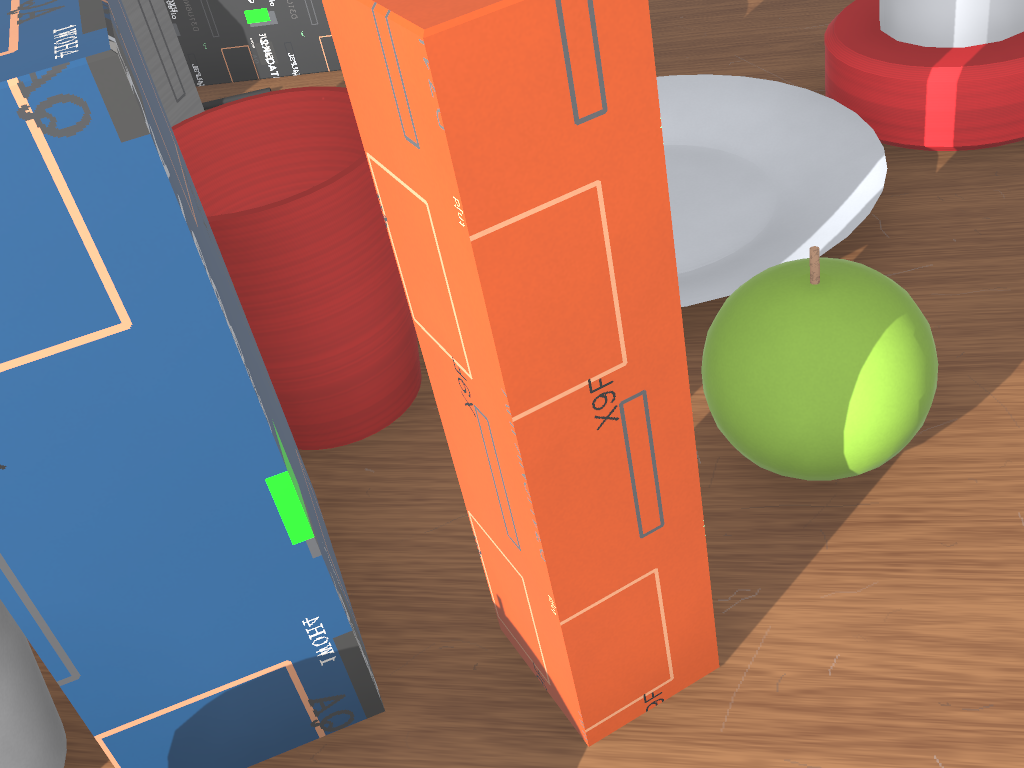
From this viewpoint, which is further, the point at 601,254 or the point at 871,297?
the point at 871,297

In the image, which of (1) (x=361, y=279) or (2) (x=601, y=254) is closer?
(2) (x=601, y=254)

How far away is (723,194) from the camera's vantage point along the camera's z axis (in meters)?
0.443

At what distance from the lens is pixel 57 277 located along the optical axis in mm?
194

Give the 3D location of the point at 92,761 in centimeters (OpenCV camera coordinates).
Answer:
(-10.6, 9.6, 28.7)

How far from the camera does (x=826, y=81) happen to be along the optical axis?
0.479 metres

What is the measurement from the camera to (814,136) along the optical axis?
448mm

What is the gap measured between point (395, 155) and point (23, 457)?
90 millimetres

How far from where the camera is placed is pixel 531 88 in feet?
0.564

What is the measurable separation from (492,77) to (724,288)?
8.50 inches

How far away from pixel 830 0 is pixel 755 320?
1.177ft

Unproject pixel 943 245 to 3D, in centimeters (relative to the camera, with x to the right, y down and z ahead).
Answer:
(15.1, -4.9, 39.6)

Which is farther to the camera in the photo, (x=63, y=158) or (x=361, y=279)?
(x=361, y=279)

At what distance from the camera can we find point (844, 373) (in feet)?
0.920

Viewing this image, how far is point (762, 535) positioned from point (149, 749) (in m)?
0.164

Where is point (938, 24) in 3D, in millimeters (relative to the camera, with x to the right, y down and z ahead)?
(164, -138, 435)

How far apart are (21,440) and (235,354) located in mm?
42

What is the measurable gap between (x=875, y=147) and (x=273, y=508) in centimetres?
28.7

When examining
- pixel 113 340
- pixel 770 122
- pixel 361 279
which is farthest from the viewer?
pixel 770 122

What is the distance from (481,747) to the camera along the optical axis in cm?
26.9

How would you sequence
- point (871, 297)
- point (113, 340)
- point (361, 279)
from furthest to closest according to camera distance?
1. point (361, 279)
2. point (871, 297)
3. point (113, 340)

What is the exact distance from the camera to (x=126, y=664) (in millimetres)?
245

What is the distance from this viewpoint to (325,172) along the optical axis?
378mm
